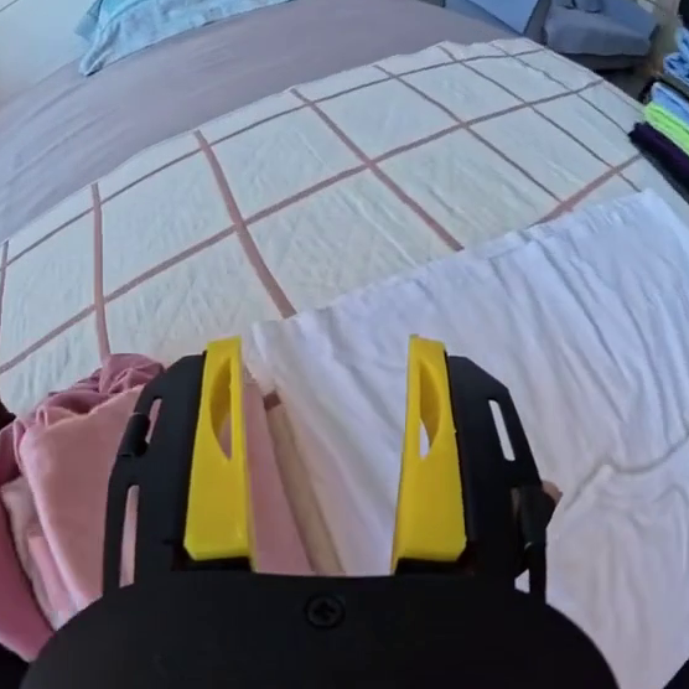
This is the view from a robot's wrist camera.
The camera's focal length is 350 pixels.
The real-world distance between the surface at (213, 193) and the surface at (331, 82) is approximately 31 cm.
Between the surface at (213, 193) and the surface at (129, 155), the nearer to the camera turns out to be the surface at (213, 193).
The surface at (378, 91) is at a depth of 44 cm.
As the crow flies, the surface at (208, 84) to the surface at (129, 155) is 23 cm.
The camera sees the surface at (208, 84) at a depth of 49 cm.
